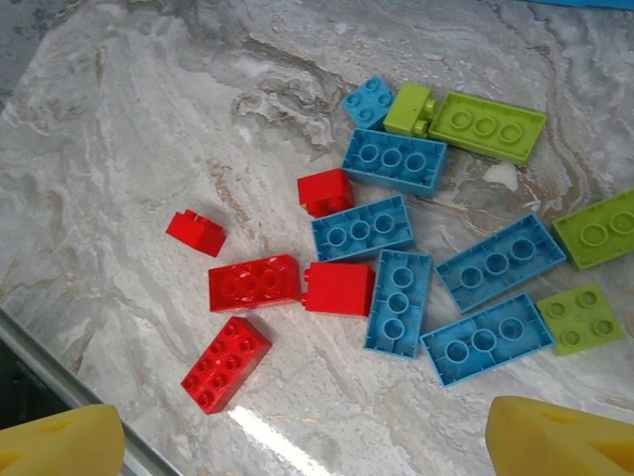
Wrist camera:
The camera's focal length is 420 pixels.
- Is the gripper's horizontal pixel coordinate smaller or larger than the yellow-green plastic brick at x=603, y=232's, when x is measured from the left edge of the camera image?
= smaller
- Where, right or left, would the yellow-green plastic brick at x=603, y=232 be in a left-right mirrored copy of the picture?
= left
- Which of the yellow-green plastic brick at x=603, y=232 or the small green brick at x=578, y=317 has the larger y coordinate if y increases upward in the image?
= the yellow-green plastic brick
